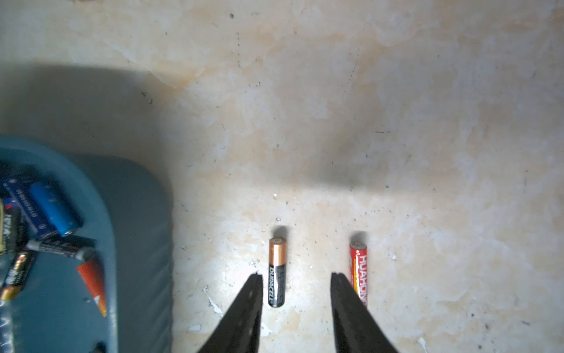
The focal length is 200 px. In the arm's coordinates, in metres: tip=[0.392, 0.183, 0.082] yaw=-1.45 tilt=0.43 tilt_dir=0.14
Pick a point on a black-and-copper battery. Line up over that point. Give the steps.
Black-and-copper battery: pixel (276, 272)
Going straight down, the gripper lands at: (293, 237)
Error right in the image ≈ -0.014 m
Error up in the image ≈ -0.022 m
Image right, in the arm's axes = (cos(yaw), sin(yaw)) = (cos(-1.45), sin(-1.45)) = (0.121, -0.993)
Image up, in the arm's axes = (-sin(yaw), cos(yaw)) = (0.993, 0.121)
Move = error right × image right + error up × image up = -0.014 × (0.121, -0.993) + (-0.022) × (0.993, 0.121) = (-0.024, 0.011) m
Target = tip + move = (0.392, 0.183) + (-0.024, 0.011) = (0.368, 0.194) m
Length of the move = √((-0.024)² + 0.011²) = 0.026 m
Lined up already (within 0.02 m)? 0.026 ≥ 0.02, so no
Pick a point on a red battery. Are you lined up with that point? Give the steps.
Red battery: pixel (359, 265)
Going straight down, the gripper lands at: (293, 237)
Error right in the image ≈ 0.049 m
Error up in the image ≈ -0.016 m
Image right, in the arm's axes = (cos(yaw), sin(yaw)) = (cos(-1.45), sin(-1.45)) = (0.121, -0.993)
Image up, in the arm's axes = (-sin(yaw), cos(yaw)) = (0.993, 0.121)
Move = error right × image right + error up × image up = 0.049 × (0.121, -0.993) + (-0.016) × (0.993, 0.121) = (-0.010, -0.051) m
Target = tip + move = (0.392, 0.183) + (-0.010, -0.051) = (0.382, 0.132) m
Length of the move = √((-0.010)² + (-0.051)²) = 0.052 m
Lined up (within 0.02 m)? 0.052 ≥ 0.02, so no
